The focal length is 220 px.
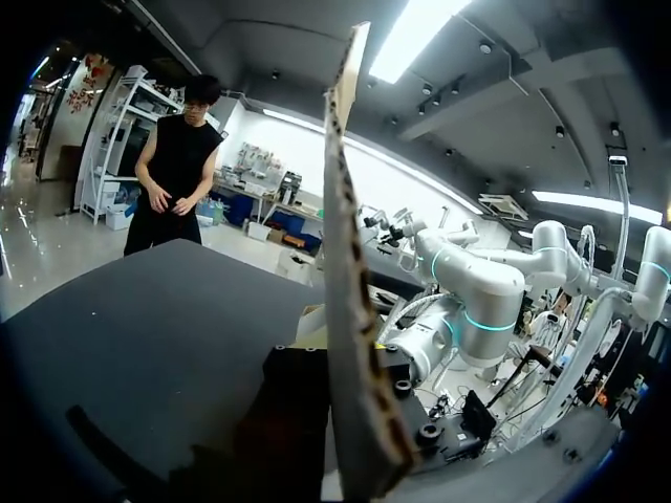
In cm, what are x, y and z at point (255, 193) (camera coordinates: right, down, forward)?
(-159.9, -102.6, 403.0)

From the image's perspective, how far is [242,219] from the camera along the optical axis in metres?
4.109

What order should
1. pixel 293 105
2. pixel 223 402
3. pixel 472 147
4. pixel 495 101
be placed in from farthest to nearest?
1. pixel 293 105
2. pixel 472 147
3. pixel 495 101
4. pixel 223 402

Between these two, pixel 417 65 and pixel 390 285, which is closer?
pixel 390 285

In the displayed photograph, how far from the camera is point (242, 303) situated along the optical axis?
456 millimetres

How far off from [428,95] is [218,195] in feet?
14.095

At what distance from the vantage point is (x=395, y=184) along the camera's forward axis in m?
4.953

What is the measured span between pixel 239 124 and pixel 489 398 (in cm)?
637.5

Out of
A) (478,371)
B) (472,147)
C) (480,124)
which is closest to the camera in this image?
(478,371)

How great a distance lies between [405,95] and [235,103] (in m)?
3.403

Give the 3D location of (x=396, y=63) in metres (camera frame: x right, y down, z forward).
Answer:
(0.527, -1.620, 1.412)

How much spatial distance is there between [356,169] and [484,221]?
157.10 inches

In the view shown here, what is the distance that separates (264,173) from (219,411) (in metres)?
4.829

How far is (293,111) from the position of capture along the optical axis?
3.927m

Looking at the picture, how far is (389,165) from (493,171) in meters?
2.546

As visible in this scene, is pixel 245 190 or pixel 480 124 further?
pixel 245 190

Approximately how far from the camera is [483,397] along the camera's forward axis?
1410 mm

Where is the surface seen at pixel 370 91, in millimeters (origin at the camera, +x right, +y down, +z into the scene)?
(607, -2818, 3301)

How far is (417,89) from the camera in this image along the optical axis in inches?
104.75

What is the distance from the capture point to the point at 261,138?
434.3 cm

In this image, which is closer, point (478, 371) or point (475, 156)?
point (478, 371)

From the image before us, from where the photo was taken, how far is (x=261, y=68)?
3.316 metres

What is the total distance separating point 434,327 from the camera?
337 mm
